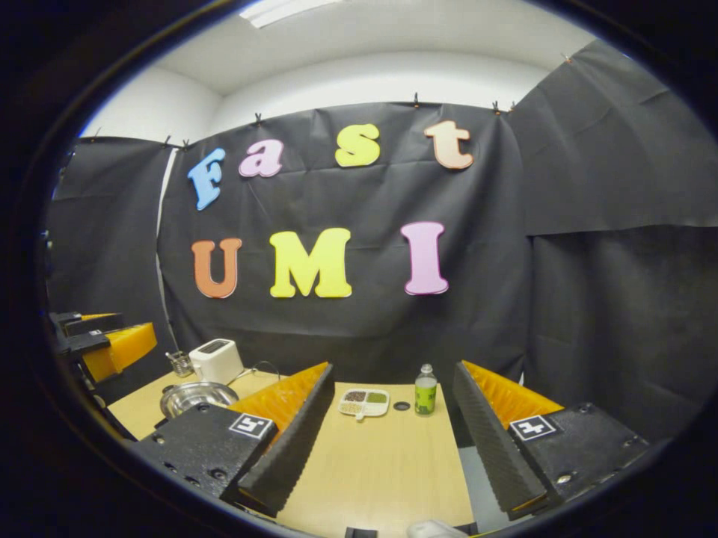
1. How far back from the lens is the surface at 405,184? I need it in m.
0.907 meters
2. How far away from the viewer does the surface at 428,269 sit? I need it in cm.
89.7 centimeters
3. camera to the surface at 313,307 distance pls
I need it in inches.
38.4 inches
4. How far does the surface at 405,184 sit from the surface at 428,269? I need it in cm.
40.0 centimeters
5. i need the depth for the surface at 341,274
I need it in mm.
967 millimeters
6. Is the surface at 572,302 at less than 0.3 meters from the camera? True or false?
false
